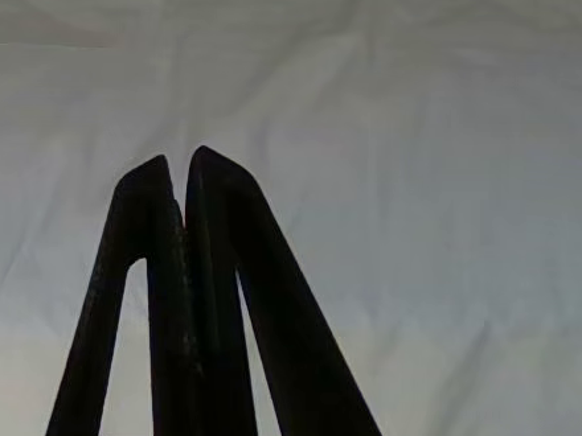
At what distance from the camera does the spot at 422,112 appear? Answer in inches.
Estimated at 15.7 in.
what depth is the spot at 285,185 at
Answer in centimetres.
It's about 36.8 cm away.
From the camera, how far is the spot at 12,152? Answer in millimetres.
I'd say 358 mm.
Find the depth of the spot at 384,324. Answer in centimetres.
Maybe 35.5 cm.
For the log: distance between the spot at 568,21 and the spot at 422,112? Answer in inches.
Somewhere around 4.4 in.
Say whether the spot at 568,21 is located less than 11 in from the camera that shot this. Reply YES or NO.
NO
